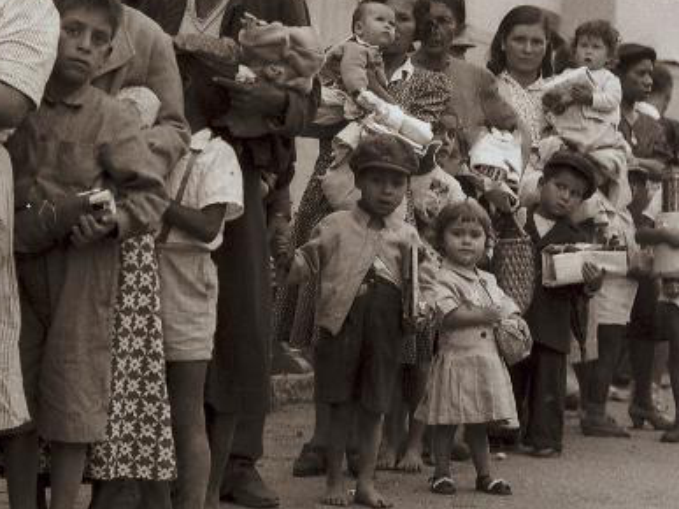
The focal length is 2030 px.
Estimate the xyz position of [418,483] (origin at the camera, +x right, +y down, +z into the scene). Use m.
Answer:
(0.30, 0.88, 7.88)

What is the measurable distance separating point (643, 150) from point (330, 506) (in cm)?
458

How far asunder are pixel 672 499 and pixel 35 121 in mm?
3388

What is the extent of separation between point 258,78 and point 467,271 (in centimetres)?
192

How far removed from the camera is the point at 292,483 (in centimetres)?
766

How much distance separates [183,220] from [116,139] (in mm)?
473

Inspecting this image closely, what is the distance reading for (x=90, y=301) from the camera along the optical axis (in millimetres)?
5418

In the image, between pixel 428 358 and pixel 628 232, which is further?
pixel 628 232

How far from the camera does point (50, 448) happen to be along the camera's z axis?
5.69m

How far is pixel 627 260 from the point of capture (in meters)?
9.51

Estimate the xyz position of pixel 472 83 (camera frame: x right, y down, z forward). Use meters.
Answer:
(0.57, -0.73, 8.72)

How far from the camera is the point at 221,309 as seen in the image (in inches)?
243

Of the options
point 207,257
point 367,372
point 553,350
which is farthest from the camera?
point 553,350

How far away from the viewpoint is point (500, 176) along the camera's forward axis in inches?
340

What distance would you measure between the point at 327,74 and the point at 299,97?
1.28 metres

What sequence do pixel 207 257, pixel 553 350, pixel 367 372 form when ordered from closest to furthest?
pixel 207 257 < pixel 367 372 < pixel 553 350

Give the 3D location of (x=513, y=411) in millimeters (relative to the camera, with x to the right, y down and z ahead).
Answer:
(650, 587, 7631)

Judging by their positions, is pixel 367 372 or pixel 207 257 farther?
pixel 367 372

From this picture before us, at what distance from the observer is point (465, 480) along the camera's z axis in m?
8.05

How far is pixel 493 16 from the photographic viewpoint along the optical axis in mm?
16264

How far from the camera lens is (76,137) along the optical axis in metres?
5.48

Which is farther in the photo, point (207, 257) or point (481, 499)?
point (481, 499)

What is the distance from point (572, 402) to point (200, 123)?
518 cm
